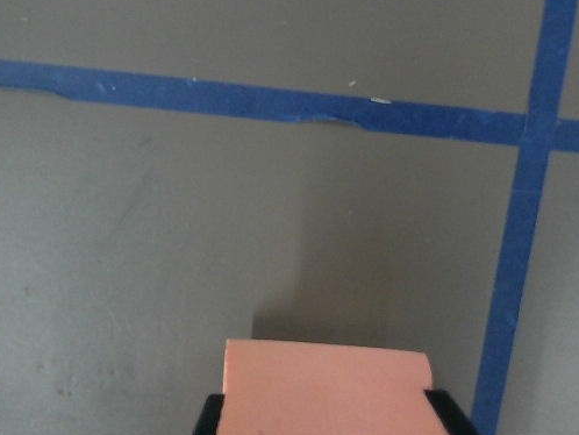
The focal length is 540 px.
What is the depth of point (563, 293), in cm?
17.9
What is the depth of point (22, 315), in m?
0.180
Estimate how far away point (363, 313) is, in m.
0.180
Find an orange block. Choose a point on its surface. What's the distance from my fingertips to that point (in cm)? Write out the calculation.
Where the fingertips would meet: at (326, 420), depth ≈ 16.0 cm
Orange block: at (326, 422), depth ≈ 13.1 cm
Forward = object depth - fingertip depth = 13.1 - 16.0 = -2.9 cm
Right of the fingertips ≈ -0.2 cm
Down from the fingertips ≈ -1.0 cm
Total distance = sqrt(forward^2 + right^2 + down^2) = sqrt((-2.9)^2 + (-0.2)^2 + (-1.0)^2) = 3.1 cm
